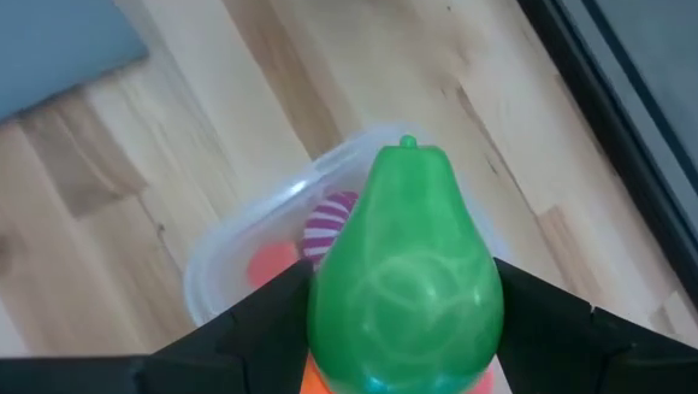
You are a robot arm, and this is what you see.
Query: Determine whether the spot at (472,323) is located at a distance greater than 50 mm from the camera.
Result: Yes
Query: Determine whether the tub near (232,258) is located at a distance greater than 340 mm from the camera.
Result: No
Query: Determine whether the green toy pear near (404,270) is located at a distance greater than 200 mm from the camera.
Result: No
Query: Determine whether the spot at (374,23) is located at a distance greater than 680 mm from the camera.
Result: No
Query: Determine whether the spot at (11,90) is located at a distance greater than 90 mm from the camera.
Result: Yes
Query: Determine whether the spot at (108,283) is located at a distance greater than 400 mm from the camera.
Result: No
